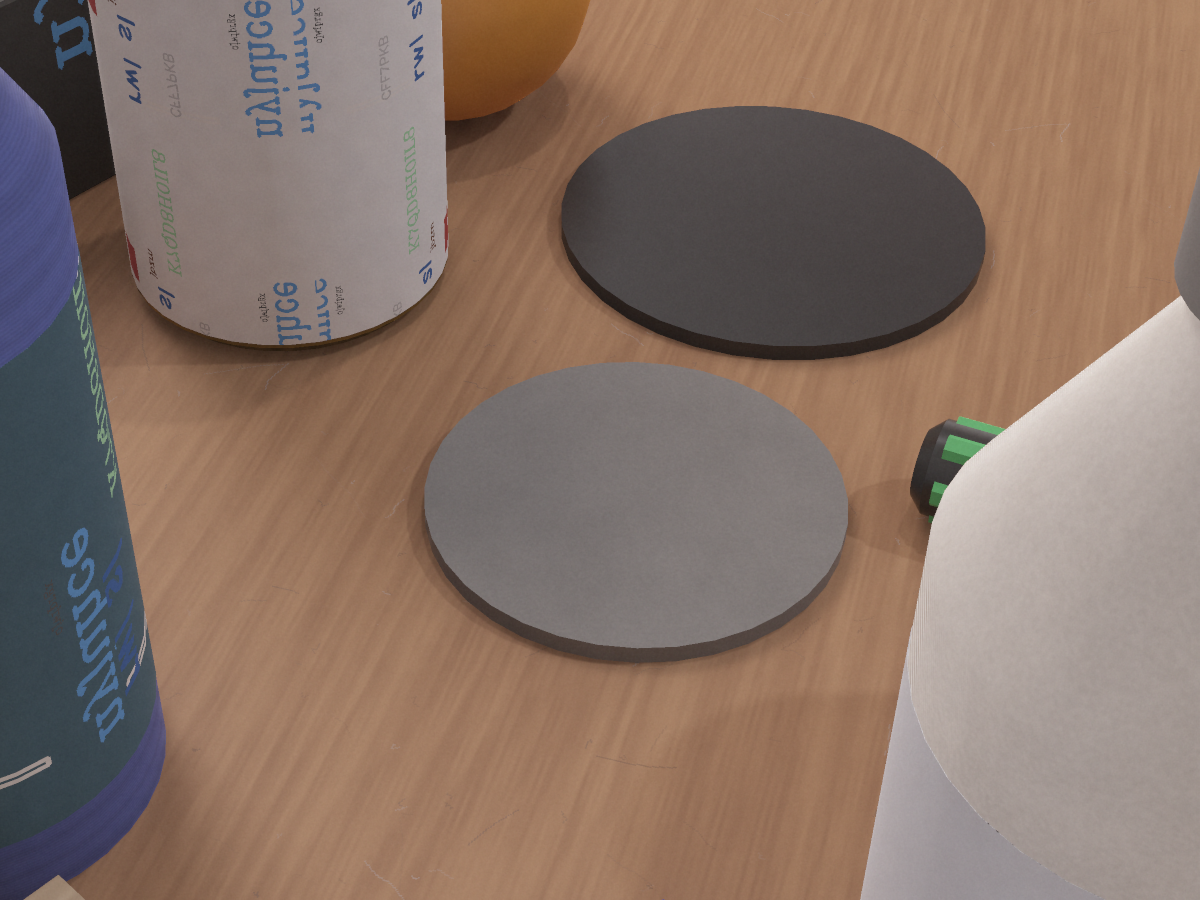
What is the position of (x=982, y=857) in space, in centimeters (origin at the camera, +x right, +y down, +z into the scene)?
(4.2, 4.5, 21.2)

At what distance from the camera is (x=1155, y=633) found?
189mm

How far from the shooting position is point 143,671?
0.33 meters

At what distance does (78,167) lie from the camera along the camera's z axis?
1.561ft

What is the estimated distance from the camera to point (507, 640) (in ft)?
1.22

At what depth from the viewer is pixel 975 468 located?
219mm

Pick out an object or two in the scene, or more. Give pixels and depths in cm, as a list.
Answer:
- coaster (635, 512): 39.3 cm

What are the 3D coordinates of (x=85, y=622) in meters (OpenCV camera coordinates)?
(-0.080, 0.027, 0.300)

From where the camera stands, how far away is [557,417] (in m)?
0.41

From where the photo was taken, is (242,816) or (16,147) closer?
(16,147)

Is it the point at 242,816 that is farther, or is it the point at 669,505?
the point at 669,505

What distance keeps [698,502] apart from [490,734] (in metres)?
0.07

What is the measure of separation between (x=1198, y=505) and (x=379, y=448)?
0.816 ft

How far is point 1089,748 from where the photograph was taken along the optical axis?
193mm

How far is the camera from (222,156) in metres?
0.40

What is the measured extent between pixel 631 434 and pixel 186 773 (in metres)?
0.12

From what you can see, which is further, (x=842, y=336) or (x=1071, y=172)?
(x=1071, y=172)

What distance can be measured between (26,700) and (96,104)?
216 mm
